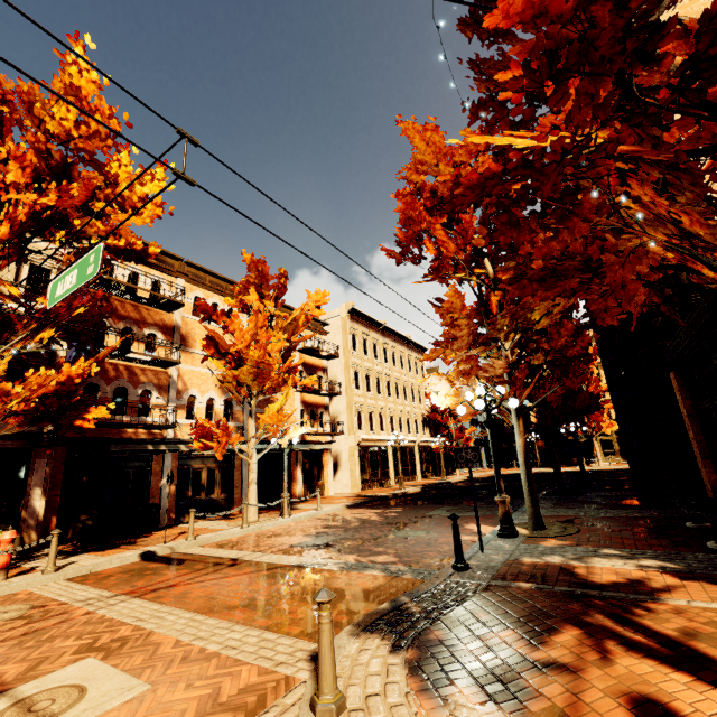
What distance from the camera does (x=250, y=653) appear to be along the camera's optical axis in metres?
4.05

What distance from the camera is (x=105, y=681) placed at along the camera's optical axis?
3.70 meters

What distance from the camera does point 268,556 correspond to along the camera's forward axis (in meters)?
8.55

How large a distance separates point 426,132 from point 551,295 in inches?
281

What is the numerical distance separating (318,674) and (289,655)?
118 cm

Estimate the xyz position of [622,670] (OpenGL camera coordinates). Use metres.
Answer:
(2.25, -2.66, -3.06)

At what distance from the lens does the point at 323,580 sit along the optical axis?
6418 mm

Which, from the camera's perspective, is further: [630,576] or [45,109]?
[45,109]

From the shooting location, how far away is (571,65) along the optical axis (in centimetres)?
166

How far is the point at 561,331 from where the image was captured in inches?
344

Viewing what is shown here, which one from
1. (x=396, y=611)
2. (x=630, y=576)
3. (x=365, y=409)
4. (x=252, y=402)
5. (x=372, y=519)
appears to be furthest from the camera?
(x=365, y=409)

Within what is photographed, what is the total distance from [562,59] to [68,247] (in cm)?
1141

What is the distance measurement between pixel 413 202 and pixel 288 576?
850 cm

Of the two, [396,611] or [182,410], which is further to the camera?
[182,410]

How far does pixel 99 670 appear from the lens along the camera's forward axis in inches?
155

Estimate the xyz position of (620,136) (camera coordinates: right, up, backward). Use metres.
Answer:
(1.48, 1.25, -2.02)

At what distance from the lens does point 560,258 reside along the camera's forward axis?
2.54 metres

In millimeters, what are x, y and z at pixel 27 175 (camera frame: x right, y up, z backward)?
(-6922, 3830, -7496)

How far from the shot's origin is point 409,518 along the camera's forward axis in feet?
41.5

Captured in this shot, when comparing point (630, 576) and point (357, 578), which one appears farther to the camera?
point (357, 578)

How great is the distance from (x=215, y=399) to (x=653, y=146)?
18.0m

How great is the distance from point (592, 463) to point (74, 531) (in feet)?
139

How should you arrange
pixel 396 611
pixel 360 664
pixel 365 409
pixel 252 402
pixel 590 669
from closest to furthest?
pixel 590 669 < pixel 360 664 < pixel 396 611 < pixel 252 402 < pixel 365 409
